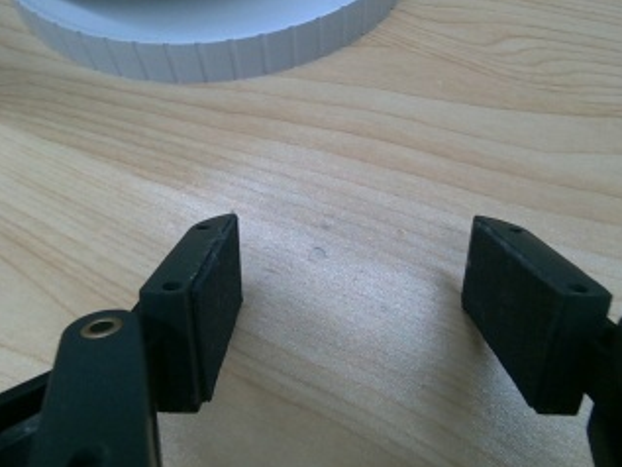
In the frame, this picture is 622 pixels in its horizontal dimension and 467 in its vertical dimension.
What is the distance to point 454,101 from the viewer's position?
0.460ft

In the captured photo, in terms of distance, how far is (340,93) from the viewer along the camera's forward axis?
0.142m

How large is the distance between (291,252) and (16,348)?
0.228 ft

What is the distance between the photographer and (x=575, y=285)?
2.58 inches

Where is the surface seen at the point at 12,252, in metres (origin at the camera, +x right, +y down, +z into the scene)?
(-0.079, 0.005, 0.115)

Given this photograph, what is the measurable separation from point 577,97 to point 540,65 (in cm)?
1.8

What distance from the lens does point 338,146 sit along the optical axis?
0.430 ft

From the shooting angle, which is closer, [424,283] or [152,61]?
[424,283]

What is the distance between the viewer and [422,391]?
9.6cm

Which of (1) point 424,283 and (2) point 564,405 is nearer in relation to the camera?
(2) point 564,405

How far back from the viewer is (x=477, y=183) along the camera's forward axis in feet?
0.407

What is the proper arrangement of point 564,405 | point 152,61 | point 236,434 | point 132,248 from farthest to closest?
point 152,61 → point 132,248 → point 236,434 → point 564,405

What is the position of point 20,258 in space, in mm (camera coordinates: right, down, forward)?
(-77, 7, 114)

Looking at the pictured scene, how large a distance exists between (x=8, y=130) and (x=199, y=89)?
0.199 ft

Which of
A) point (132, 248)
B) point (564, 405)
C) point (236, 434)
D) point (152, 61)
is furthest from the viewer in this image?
point (152, 61)

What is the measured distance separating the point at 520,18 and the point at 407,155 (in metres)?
0.086

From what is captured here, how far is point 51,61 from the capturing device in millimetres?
151

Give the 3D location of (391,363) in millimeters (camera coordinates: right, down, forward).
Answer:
(19, 30, 99)

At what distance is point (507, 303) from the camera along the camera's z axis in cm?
7.8

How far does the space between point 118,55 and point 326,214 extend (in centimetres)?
8.8

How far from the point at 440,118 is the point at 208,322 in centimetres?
10.2

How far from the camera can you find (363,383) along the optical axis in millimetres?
97
